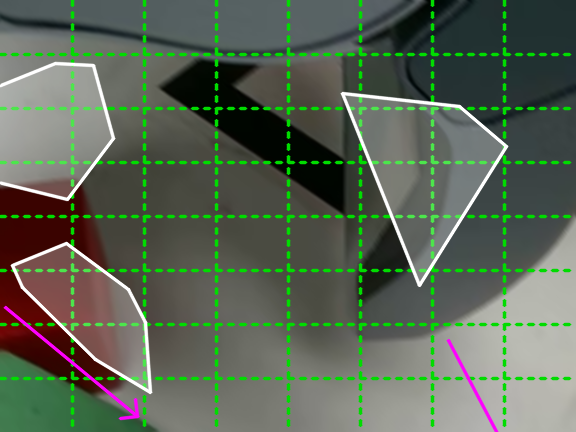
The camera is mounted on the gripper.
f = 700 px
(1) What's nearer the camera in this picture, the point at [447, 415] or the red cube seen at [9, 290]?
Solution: red cube seen at [9, 290]
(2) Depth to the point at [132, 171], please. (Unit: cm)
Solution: 22.6
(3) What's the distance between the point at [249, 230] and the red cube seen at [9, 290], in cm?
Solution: 7.7
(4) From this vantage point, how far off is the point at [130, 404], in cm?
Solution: 18.1
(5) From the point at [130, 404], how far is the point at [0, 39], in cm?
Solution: 14.6
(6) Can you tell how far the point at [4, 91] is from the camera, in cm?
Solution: 24.3
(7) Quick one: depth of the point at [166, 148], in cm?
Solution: 23.2
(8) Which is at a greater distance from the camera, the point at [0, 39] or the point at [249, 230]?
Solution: point at [0, 39]
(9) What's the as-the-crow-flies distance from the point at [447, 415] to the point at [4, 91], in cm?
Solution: 17.6
